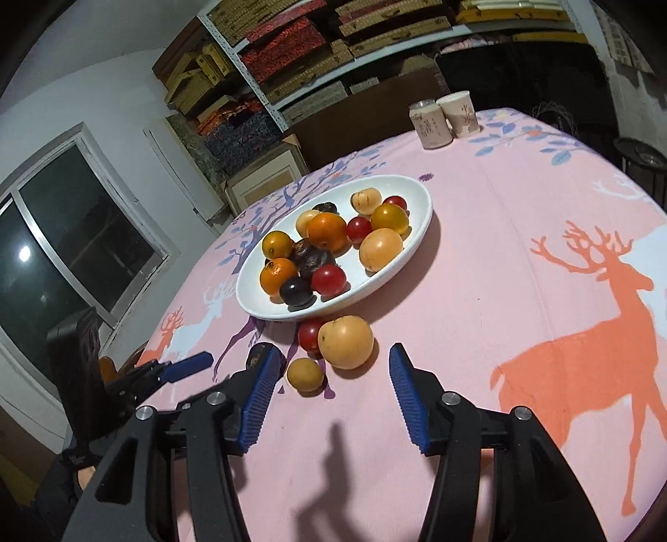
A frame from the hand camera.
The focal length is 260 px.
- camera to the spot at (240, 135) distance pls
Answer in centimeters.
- 139.6 cm
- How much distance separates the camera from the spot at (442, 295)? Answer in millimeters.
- 194 mm
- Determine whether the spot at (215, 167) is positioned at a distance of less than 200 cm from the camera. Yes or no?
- yes
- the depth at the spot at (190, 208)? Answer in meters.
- 1.414 m
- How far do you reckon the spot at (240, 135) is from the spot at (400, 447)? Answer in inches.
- 70.4 in
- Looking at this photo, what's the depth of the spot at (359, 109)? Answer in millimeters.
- 1082 mm
